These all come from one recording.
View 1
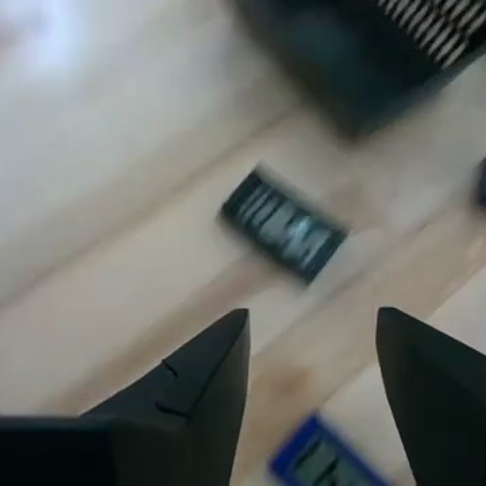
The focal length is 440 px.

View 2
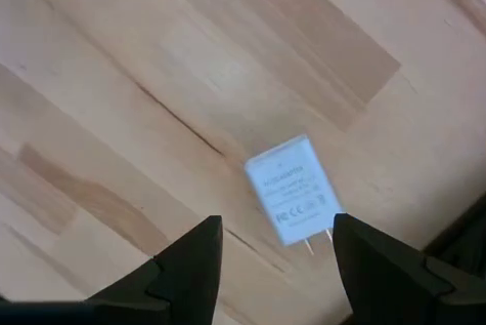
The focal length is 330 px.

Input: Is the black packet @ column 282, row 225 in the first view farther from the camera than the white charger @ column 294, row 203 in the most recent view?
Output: Yes.
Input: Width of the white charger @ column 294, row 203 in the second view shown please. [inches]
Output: Roughly 1.4 inches.
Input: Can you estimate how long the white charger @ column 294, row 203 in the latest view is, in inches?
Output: Roughly 2.0 inches.
